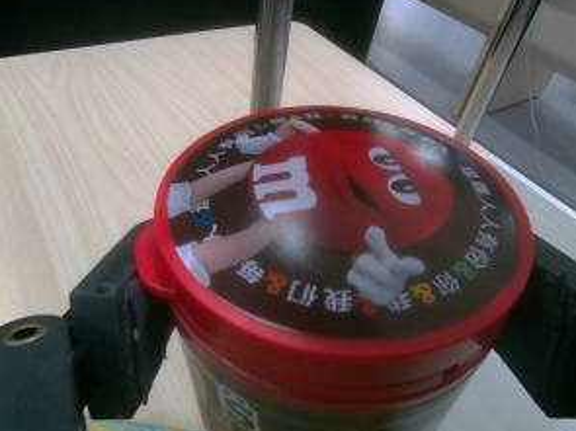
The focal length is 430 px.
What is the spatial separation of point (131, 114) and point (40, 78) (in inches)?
4.55

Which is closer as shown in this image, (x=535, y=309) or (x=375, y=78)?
(x=535, y=309)

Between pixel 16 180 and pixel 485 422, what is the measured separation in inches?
14.45

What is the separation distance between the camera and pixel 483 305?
6.4 centimetres

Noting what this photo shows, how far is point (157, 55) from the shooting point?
19.53 inches

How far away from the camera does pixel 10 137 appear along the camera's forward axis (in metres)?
0.366

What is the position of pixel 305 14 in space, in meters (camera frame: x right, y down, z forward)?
(0.032, -0.366, 0.766)

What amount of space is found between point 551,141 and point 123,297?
6.601 feet

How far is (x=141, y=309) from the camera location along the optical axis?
73 millimetres

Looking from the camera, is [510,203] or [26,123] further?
[26,123]

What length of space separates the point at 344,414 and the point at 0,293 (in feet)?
0.895

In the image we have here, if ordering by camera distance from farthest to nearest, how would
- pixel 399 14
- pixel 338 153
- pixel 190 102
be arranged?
1. pixel 399 14
2. pixel 190 102
3. pixel 338 153

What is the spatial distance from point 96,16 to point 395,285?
2.240ft

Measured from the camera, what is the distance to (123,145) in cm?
37.6

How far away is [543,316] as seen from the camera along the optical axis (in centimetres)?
7.4

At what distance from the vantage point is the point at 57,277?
27.4cm

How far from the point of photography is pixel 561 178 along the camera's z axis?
155.7cm

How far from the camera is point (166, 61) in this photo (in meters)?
0.489

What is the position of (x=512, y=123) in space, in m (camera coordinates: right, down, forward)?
(0.944, -0.387, 1.780)

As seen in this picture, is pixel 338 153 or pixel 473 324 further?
pixel 338 153

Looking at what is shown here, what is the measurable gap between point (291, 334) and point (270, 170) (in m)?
0.035

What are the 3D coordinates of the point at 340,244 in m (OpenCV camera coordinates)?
(0.009, 0.005, 0.070)

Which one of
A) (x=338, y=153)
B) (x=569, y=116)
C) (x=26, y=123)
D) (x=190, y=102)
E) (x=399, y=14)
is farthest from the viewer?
(x=399, y=14)
